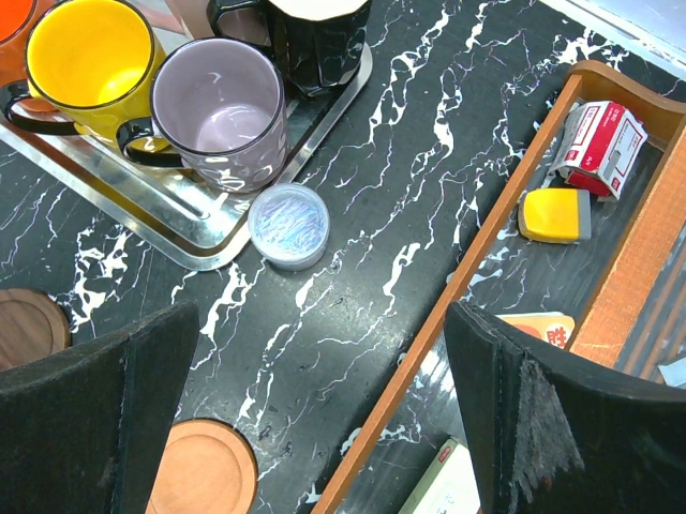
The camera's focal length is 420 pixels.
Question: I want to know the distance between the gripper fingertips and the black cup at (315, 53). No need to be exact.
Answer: roughly 23 cm

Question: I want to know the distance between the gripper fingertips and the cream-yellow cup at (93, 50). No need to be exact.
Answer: roughly 32 cm

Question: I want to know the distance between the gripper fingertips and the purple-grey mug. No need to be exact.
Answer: roughly 27 cm

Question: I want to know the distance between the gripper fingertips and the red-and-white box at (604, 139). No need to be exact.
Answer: roughly 31 cm

